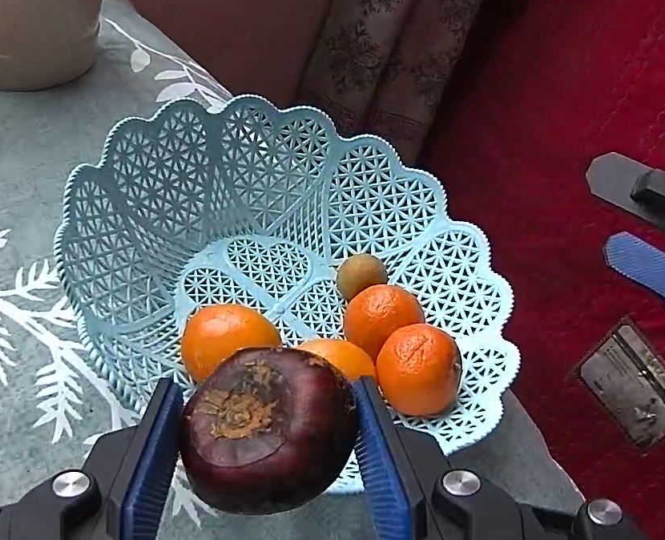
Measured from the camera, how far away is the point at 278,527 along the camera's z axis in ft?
0.58

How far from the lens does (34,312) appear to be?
191 millimetres

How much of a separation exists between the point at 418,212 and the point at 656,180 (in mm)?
166

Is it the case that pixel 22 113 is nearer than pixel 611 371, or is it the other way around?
pixel 22 113

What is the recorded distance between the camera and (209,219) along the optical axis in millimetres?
261

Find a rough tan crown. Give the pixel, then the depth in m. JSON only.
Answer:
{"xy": [242, 415], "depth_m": 0.103}

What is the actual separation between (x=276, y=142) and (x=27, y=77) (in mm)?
190

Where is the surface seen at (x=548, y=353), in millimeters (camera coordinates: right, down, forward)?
(456, 173, 955)

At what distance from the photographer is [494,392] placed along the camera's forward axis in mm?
204

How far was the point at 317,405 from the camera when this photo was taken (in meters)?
0.10

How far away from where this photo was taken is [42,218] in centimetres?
22.4

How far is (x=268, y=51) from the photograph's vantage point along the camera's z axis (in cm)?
83.3

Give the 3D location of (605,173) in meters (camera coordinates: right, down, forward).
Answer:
(0.094, -0.032, 0.148)

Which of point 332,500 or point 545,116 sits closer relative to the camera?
point 332,500

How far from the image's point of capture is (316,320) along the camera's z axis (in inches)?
9.96

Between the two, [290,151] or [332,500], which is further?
[290,151]

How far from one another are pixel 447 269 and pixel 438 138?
2.652 feet

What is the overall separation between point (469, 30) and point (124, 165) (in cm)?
81.2

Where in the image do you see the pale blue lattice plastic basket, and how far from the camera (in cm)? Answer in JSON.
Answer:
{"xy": [191, 184], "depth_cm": 25.5}
